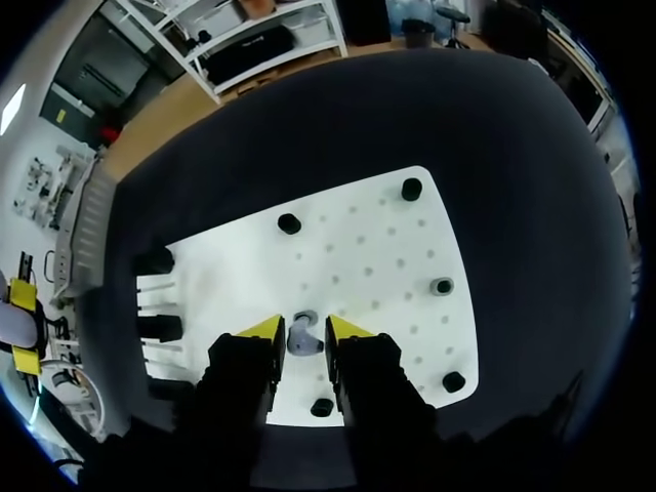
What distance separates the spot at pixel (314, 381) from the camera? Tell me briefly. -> Looks like 11.5 cm.
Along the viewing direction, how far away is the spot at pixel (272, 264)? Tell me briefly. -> I'd say 14.4 cm.
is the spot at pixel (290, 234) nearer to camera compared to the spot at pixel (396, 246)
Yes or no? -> no
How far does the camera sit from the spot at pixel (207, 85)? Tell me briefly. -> Approximately 130.0 cm.
